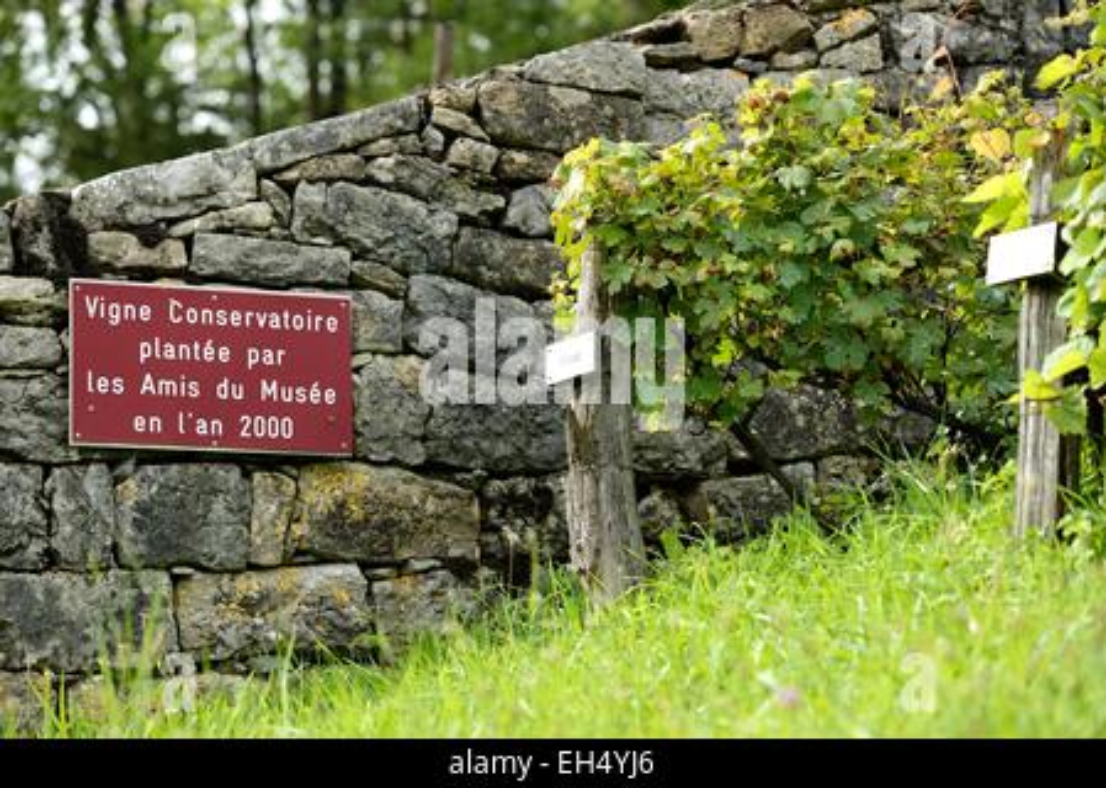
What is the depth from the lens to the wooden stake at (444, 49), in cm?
1007.0
